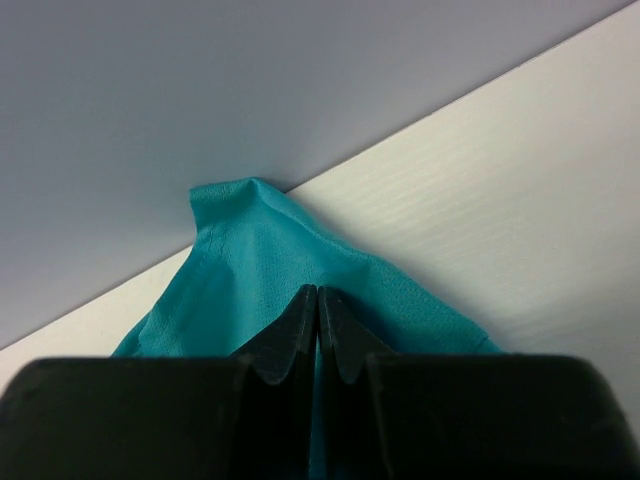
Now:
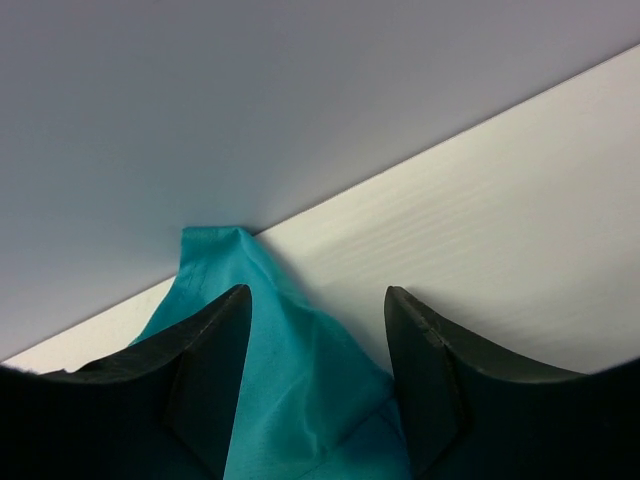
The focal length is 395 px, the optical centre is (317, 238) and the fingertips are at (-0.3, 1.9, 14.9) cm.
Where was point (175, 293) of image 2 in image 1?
[195, 258]
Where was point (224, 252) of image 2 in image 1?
[243, 208]
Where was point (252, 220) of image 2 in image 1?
[277, 175]
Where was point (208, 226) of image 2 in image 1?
[218, 182]
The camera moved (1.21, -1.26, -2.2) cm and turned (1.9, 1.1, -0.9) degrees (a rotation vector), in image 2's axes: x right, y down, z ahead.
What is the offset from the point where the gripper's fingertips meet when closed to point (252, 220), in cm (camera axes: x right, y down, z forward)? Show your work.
Match in image 1: (277, 175)
Lens distortion: small
Without the rotation = (277, 175) rotated by (-1.9, -1.1, 0.9) degrees = (270, 188)
Disparity in y = 188 - 220 = -32 px
Pixels from centre = 188 - 238 = -50 px
Depth = (focal length * move down - pixels from centre * move ahead) / disparity = (395 * (-1.26) - (-50) * (-2.2)) / (-32) = (-497.7 - 110) / (-32) = -607.7 / (-32) = 19.0 cm
Right of the camera = (x - centre x) * depth / focal length = (252 - 317) * 19.0 / 395 = -3.1 cm
Down from the camera = (y - centre y) * depth / focal length = (220 - 238) * 19.0 / 395 = -0.9 cm
Offset = (right, down, depth) - fingertips = (-3.1, -0.9, 19.0) - (-0.3, 1.9, 14.9) = (-2.8, -2.8, 4.1) cm
Would the fingertips close on that exact spot? no
